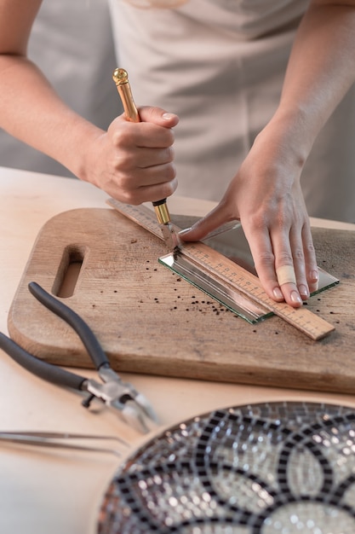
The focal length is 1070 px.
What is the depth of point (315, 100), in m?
0.945
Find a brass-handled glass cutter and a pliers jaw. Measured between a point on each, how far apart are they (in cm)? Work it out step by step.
Brass-handled glass cutter: pixel (134, 118), depth ≈ 85.0 cm
Pliers jaw: pixel (122, 399), depth ≈ 74.1 cm
Difference across the image ≈ 20.9 cm
Depth difference = 85.0 - 74.1 = 10.9 cm
Straight-line distance = √(difference across the image² + depth difference²) = √(20.9² + 10.9²) = 23.6 cm
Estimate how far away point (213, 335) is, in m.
0.799
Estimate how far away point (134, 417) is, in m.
0.726
